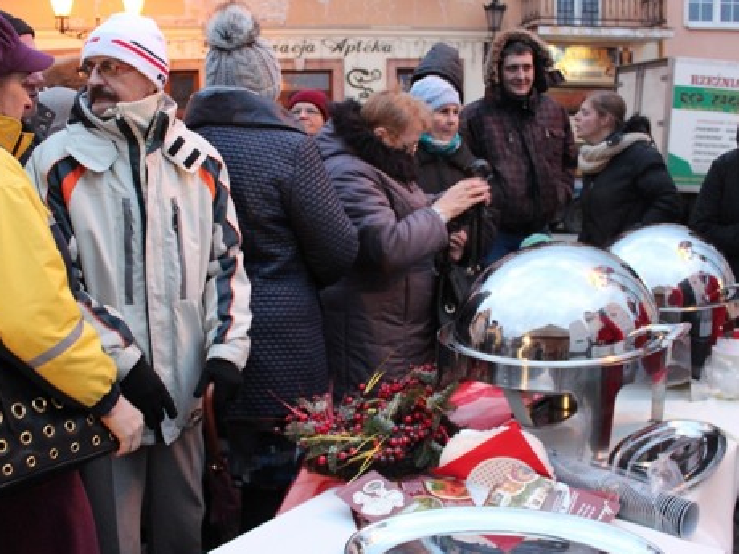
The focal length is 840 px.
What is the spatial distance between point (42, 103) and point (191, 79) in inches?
493

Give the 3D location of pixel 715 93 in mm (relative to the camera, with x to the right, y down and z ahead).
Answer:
(4219, -2233, 10203)

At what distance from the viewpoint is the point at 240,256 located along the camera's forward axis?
222 centimetres

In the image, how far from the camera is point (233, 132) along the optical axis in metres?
2.38

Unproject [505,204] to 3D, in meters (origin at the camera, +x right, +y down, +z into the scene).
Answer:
(0.64, -0.34, 3.97)

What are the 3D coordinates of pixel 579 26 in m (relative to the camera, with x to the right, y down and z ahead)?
(4.15, -4.97, 16.55)

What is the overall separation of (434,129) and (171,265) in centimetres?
175

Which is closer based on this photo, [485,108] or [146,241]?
[146,241]

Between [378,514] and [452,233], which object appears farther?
[452,233]

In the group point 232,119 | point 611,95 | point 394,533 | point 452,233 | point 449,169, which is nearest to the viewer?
point 394,533

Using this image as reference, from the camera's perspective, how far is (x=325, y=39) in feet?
51.1

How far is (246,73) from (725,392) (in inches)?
63.3

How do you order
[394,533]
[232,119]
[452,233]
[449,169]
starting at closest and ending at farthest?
[394,533]
[232,119]
[452,233]
[449,169]

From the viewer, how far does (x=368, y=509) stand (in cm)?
148

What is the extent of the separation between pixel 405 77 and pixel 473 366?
14.8 metres

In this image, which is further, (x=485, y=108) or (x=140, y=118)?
(x=485, y=108)

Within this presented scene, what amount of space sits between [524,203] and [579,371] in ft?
7.93

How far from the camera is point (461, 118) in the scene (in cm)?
422

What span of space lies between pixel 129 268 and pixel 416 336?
1091 mm

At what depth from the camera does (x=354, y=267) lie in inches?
105

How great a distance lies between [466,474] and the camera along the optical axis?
5.27 ft

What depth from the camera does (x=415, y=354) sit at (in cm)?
276

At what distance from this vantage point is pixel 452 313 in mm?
2844
